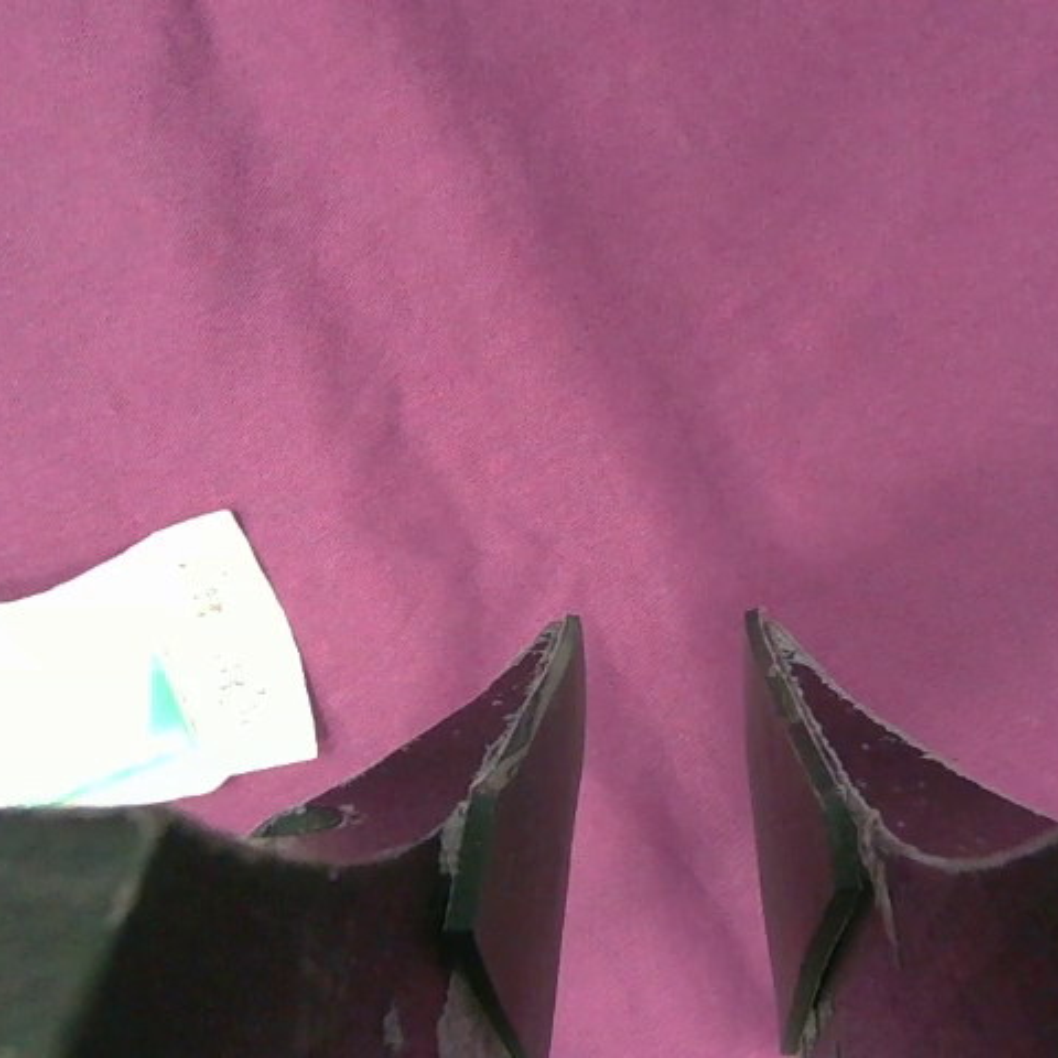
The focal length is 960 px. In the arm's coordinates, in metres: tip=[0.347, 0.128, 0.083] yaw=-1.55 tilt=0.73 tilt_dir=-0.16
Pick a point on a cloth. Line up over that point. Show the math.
Cloth: pixel (1017, 331)
Where the gripper would land: (616, 551)
Offset right in the picture ≈ 0.094 m
Offset up in the picture ≈ 0.050 m
Picture right, in the arm's axes = (cos(yaw), sin(yaw)) = (cos(-1.55), sin(-1.55)) = (0.021, -1.000)
Picture up, in the arm's axes = (-sin(yaw), cos(yaw)) = (1.000, 0.021)
Move = offset right × picture right + offset up × picture up = 0.094 × (0.021, -1.000) + 0.050 × (1.000, 0.021) = (0.052, -0.093) m
Target = tip + move = (0.347, 0.128) + (0.052, -0.093) = (0.399, 0.035) m
Distance to move = √(0.052² + (-0.093)²) = 0.107 m
Already lined up (within 0.02 m)? 0.107 ≥ 0.02, so no
